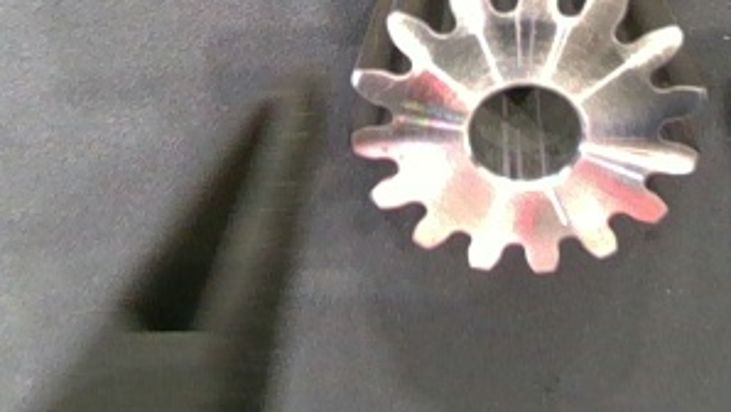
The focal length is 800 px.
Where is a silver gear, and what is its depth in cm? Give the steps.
Location: (533, 50)
Opposite edges: (391, 115), (688, 115)
Size in the image = 688 - 391 = 297 px
Real size ≈ 3.9 cm
Depth = focal length × real size / size in the image = 800 × 3.9 / 297 = 10.5 cm
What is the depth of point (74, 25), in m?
0.140
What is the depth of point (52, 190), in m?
0.157
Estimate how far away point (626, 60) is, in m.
0.100
